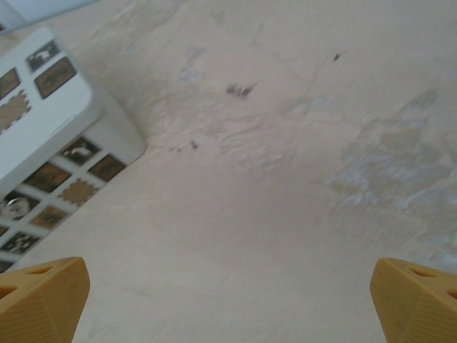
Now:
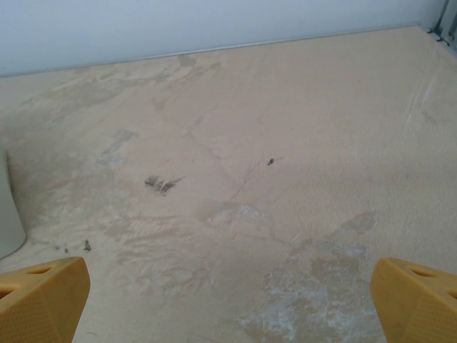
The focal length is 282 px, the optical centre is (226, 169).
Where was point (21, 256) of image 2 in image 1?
[147, 157]
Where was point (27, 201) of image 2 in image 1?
[134, 118]
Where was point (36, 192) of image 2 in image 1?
[138, 111]
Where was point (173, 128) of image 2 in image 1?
[238, 38]
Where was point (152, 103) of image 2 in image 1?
[211, 16]
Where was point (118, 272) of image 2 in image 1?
[224, 160]
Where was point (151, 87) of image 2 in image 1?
[206, 0]
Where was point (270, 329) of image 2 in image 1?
[348, 183]
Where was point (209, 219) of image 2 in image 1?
[288, 113]
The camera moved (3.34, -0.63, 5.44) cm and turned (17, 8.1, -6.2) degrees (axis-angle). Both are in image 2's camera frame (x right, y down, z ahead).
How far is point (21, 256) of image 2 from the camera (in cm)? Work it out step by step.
Match in image 1: (147, 157)
Lens distortion: small
Without the rotation = (147, 157) rotated by (-17, -8.1, 6.2) degrees = (96, 232)
Shift in x = 96 - 21 = 75 px
Pixels from centre = 96 - 226 = -130 px
Depth = (focal length * move right - pixels from centre * move ahead) / shift = (282 * 3.34 - (-130) * 5.44) / 75 = (941.88 - (-707.2)) / 75 = 1649.08 / 75 = 22.0 cm
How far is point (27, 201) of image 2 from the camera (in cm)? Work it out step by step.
Match in image 1: (134, 118)
Lens distortion: small
Without the rotation = (134, 118) rotated by (-17, -8.1, 6.2) degrees = (91, 190)
Shift in x = 91 - 27 = 64 px
Pixels from centre = 91 - 226 = -135 px
Depth = (focal length * move right - pixels from centre * move ahead) / shift = (282 * 3.34 - (-135) * 5.44) / 64 = (941.88 - (-734.4)) / 64 = 1676.28 / 64 = 26.2 cm
